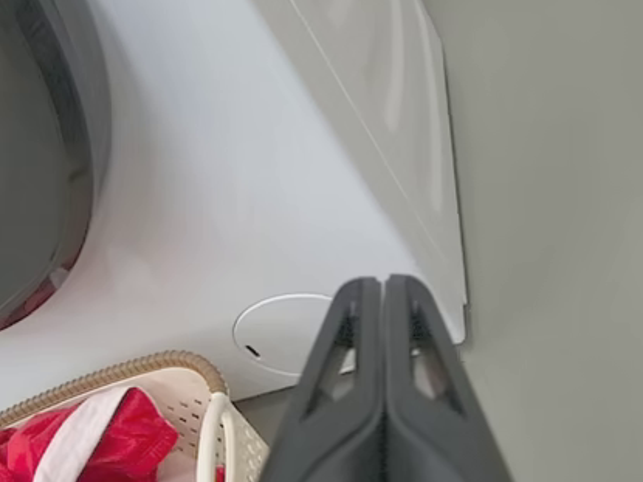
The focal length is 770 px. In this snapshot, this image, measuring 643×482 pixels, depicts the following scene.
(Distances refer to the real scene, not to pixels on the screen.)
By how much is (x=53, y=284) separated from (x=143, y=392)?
4.47 inches

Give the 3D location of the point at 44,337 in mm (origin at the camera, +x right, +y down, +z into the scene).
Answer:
(-216, 74, 608)

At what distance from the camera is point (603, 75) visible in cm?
71.3

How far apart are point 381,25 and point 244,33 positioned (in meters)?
0.245

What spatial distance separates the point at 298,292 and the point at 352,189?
11.1 cm

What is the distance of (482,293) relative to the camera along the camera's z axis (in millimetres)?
627

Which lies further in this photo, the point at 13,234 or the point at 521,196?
the point at 521,196

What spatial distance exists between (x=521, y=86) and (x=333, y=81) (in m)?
0.363

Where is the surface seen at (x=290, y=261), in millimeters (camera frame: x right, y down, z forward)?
(-21, 14, 528)

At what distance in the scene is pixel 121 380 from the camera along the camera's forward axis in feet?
1.903

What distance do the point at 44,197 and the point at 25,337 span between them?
211 millimetres

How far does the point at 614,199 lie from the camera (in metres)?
0.619

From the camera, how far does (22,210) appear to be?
0.447m

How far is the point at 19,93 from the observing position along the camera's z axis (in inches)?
15.24

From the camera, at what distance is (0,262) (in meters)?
0.481

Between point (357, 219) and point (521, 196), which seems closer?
point (357, 219)

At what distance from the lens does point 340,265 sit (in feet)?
1.732

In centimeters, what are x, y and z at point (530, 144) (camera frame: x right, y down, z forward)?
(19.9, -9.1, 70.6)

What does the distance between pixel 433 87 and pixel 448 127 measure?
0.147ft

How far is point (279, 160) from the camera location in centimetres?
46.0
